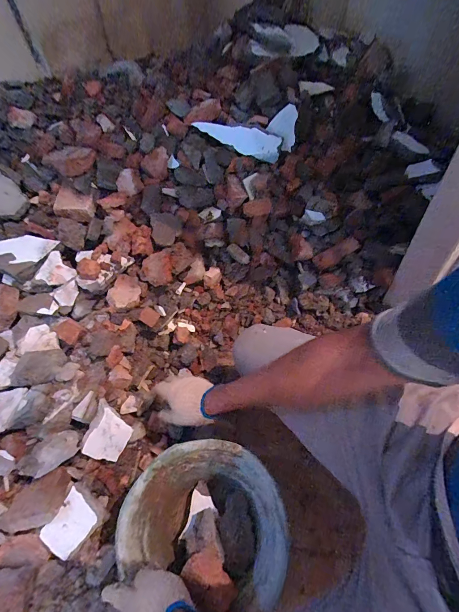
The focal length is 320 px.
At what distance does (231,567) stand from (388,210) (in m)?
0.90

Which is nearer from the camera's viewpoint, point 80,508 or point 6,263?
point 80,508

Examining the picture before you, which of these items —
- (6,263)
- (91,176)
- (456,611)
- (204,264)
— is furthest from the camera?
(204,264)

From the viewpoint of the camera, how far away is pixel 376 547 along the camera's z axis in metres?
0.40

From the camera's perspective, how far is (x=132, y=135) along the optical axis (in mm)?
843

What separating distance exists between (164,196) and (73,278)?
12.15 inches

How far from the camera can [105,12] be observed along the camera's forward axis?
162.6 centimetres

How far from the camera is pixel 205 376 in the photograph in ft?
2.68

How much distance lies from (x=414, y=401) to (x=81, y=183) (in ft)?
2.70

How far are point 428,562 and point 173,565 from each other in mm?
474

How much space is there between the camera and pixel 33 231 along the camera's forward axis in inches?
28.46

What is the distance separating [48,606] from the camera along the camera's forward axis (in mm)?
559

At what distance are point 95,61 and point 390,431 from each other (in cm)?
251.2

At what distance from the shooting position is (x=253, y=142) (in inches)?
34.19

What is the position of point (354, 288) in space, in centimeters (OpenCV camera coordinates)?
(33.5, -4.6, 85.3)

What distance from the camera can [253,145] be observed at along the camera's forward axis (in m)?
0.87

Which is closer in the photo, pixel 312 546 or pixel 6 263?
pixel 312 546

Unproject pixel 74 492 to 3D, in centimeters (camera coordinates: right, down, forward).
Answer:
(-28.8, 34.6, 58.9)

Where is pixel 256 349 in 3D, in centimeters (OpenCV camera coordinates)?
(5.2, 8.3, 60.6)

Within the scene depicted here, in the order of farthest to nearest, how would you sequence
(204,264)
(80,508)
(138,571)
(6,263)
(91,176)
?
(204,264) → (91,176) → (6,263) → (80,508) → (138,571)

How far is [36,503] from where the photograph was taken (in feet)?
1.82

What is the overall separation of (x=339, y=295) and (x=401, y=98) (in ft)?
2.44
